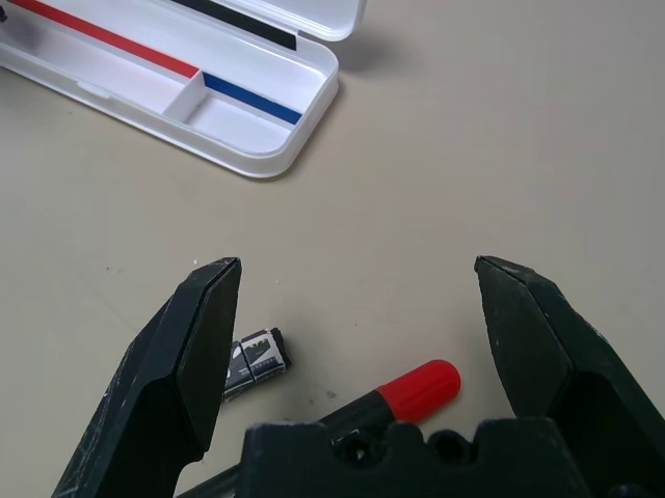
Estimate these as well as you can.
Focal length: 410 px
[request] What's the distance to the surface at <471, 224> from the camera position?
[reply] 201mm
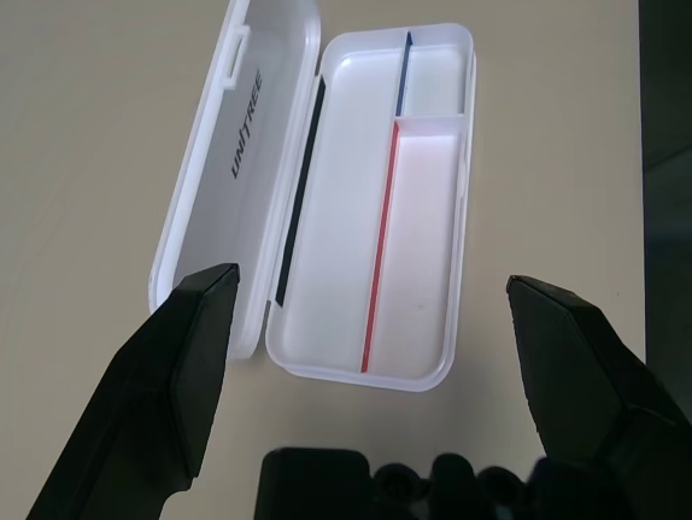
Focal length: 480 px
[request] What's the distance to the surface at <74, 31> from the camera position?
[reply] 391mm
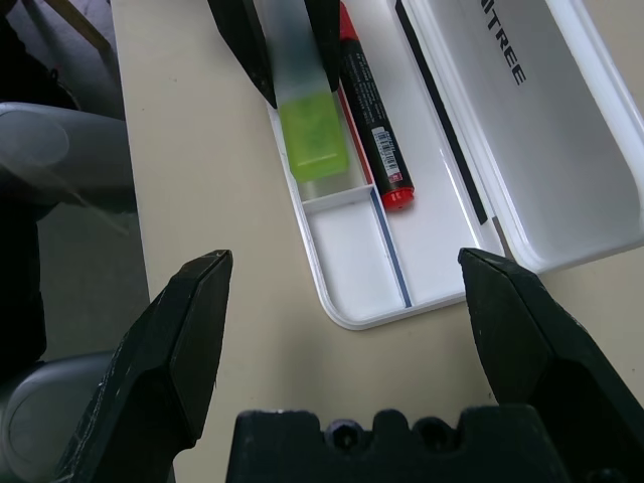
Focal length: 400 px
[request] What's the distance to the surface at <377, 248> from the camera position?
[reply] 193mm
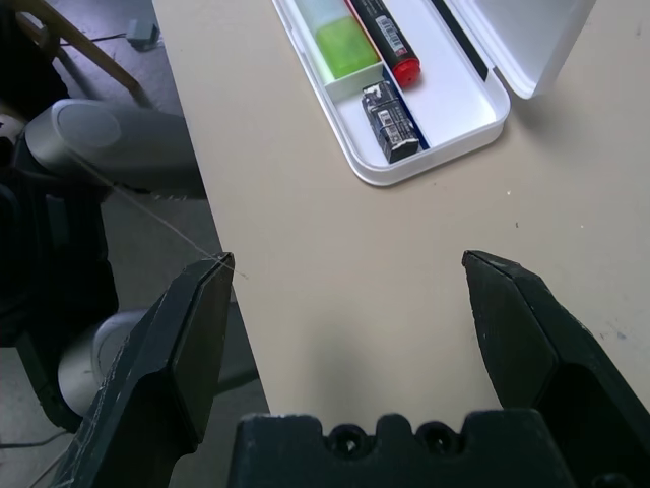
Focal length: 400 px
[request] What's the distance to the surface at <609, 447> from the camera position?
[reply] 68mm
